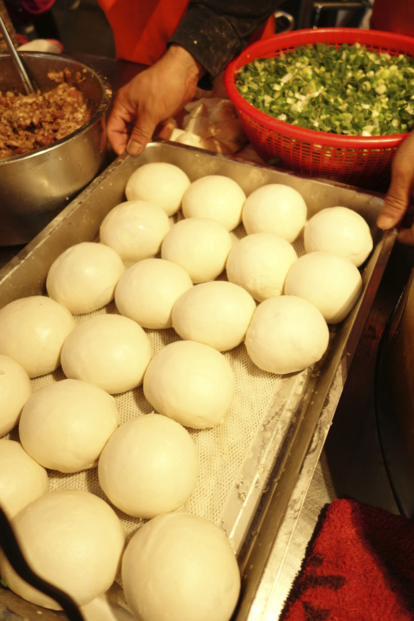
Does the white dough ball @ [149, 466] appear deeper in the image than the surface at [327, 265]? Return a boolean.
False

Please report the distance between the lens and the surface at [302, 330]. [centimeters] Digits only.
44.6

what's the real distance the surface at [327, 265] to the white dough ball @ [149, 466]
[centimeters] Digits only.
26.4

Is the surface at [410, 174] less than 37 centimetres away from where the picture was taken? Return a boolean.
False

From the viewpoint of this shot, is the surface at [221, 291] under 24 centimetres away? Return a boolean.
False

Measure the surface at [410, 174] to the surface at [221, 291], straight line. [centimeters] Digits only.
22.4

